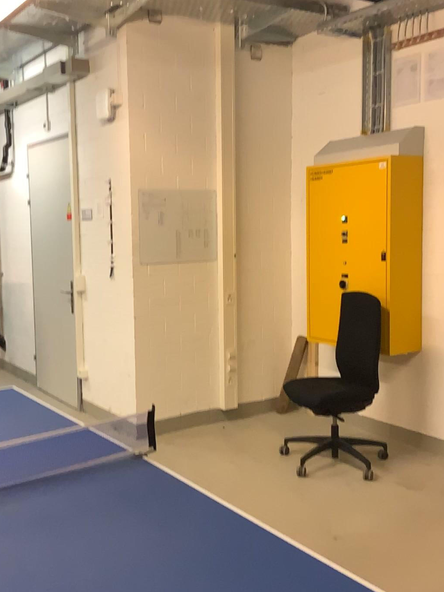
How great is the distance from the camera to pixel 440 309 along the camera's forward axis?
4.54m

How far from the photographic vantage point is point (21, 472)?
2144 mm

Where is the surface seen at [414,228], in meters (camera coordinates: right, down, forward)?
(1.28, -0.45, 4.64)

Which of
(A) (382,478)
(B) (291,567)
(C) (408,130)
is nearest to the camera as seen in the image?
(B) (291,567)

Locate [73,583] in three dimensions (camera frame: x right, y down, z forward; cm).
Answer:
(-34, 65, 159)

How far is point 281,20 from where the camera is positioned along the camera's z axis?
4882 mm

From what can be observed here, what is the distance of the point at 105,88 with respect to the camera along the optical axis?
4.86m

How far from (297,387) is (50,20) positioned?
2.91 metres

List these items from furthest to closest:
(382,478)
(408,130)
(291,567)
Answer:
1. (408,130)
2. (382,478)
3. (291,567)

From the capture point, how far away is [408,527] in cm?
362

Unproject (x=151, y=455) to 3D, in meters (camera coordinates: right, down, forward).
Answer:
(-0.48, 1.09, 4.74)

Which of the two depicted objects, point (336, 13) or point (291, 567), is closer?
point (291, 567)

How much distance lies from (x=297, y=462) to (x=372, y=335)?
38.1 inches

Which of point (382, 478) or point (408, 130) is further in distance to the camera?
point (408, 130)

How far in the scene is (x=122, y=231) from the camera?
16.1ft

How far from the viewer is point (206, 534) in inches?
72.3

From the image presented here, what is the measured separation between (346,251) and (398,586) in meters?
2.35

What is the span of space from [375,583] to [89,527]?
5.52 feet

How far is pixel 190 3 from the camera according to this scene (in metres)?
4.66

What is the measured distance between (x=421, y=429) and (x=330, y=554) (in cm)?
176

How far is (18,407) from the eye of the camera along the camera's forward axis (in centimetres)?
316

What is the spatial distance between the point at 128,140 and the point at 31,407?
234cm
